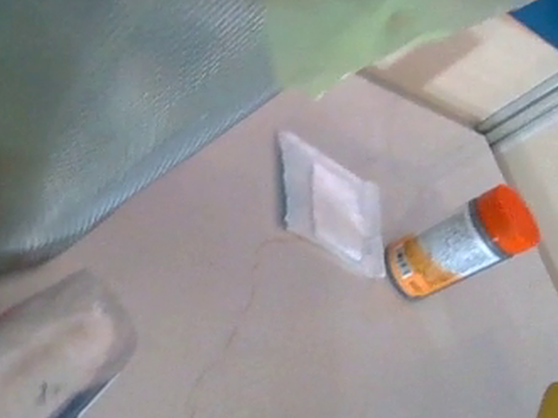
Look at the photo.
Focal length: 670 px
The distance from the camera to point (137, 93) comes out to 18.2 cm.
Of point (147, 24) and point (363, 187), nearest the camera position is point (147, 24).
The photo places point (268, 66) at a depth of 18.8 cm.
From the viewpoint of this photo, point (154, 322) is 36.6 cm away.
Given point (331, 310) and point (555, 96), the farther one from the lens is point (555, 96).
